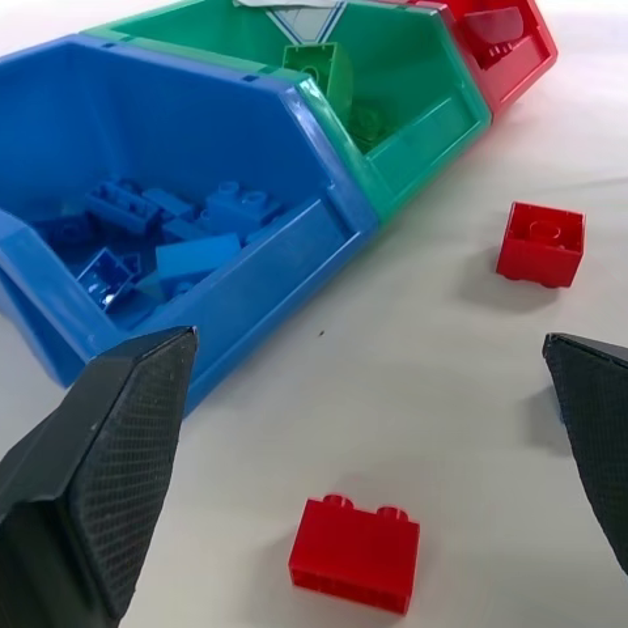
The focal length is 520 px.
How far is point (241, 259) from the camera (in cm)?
17.6
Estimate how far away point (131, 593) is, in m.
0.07
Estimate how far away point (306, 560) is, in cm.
13.4
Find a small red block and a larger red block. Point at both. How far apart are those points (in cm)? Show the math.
Small red block: pixel (353, 551), depth: about 13.4 cm
Larger red block: pixel (542, 242), depth: about 22.6 cm
Offset across the image: about 12.7 cm
Depth offset = 22.6 - 13.4 = 9.2 cm
Straight-line distance = sqrt(offset across the image^2 + depth offset^2) = sqrt(12.7^2 + 9.2^2) = 15.7 cm
